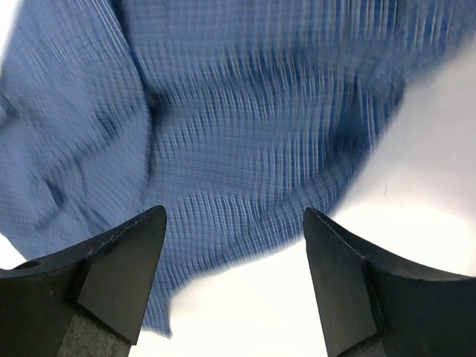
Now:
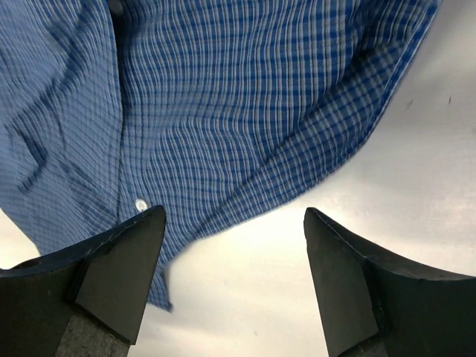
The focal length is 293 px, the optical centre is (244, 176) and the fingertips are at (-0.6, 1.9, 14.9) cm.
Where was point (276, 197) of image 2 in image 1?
[266, 248]
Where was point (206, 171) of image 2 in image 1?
[213, 227]
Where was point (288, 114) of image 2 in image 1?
[279, 189]
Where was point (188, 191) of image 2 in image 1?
[197, 242]
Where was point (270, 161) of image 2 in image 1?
[263, 221]
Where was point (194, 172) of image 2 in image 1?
[203, 228]
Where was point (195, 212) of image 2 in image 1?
[201, 257]
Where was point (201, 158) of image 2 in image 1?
[210, 218]
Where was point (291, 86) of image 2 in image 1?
[282, 172]
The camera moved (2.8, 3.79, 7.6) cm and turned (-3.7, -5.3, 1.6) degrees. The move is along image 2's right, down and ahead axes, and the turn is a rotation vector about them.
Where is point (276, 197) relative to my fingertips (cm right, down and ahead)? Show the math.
In image 1: (266, 248)
Lens distortion: small
With the camera's turn undone = (266, 248) rotated by (3.7, 5.3, -1.6) degrees = (295, 228)
Disparity in y = 228 - 197 = 31 px
Pixels from centre = 228 - 176 = 52 px
Depth = (focal length × move down - pixels from centre × move ahead) / disparity = (293 × 3.79 - 52 × 7.6) / 31 = (1110.47 - 395.2) / 31 = 715.27 / 31 = 23.1 cm
Right of the camera = (x - centre x) × depth / focal length = (276 - 244) × 23.1 / 293 = 2.5 cm
Down from the camera = (y - centre y) × depth / focal length = (197 - 176) × 23.1 / 293 = 1.7 cm
From the fingertips = (right, down, depth) - fingertips = (2.5, 1.7, 23.1) - (-0.6, 1.9, 14.9) = (3.1, -0.2, 8.2) cm
Between the fingers? no
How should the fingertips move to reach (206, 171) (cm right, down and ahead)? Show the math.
In image 1: (213, 227)
Lens distortion: small
With the camera's turn undone = (213, 227) rotated by (3.7, 5.3, -1.6) degrees = (242, 208)
Disparity in y = 208 - 171 = 37 px
Pixels from centre = 208 - 176 = 32 px
Depth = (focal length × move down - pixels from centre × move ahead) / disparity = (293 × 3.79 - 32 × 7.6) / 37 = (1110.47 - 243.2) / 37 = 867.27 / 37 = 23.4 cm
Right of the camera = (x - centre x) × depth / focal length = (206 - 244) × 23.4 / 293 = -3.0 cm
Down from the camera = (y - centre y) × depth / focal length = (171 - 176) × 23.4 / 293 = -0.4 cm
From the fingertips = (right, down, depth) - fingertips = (-3.0, -0.4, 23.4) - (-0.6, 1.9, 14.9) = (-2.4, -2.3, 8.5) cm
Between the fingers? no
